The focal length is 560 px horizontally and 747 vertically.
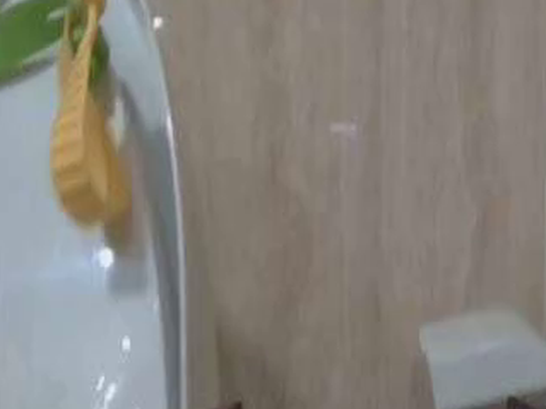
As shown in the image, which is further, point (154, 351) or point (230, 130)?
point (230, 130)

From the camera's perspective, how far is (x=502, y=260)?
1.924ft

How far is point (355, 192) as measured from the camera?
604 millimetres

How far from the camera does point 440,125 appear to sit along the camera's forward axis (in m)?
0.592

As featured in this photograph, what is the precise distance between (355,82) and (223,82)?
14.2 cm

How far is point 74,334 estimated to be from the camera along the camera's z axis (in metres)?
0.266

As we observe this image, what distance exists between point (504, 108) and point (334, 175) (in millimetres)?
195

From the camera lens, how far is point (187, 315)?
0.255 metres

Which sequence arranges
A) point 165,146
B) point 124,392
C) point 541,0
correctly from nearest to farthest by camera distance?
point 124,392, point 165,146, point 541,0

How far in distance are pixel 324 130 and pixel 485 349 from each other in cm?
24.6

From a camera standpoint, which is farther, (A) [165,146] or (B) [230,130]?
(B) [230,130]

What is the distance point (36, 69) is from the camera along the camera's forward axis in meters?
0.298

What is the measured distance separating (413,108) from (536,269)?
0.636 feet

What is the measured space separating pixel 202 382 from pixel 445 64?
1.427 feet

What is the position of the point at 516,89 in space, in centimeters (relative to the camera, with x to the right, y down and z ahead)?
(26.6, -9.6, 58.2)

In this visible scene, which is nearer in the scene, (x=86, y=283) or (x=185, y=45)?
(x=86, y=283)

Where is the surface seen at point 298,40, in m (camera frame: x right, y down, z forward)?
(0.029, -0.133, 0.605)

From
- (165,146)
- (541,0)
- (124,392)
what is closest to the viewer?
(124,392)

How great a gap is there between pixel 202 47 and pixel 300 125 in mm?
120

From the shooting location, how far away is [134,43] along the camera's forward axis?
0.298 metres

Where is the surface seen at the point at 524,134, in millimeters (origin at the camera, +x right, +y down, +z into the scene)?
(277, -60, 582)

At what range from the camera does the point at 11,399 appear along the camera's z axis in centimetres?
26.2

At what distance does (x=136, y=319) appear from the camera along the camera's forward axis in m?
0.264
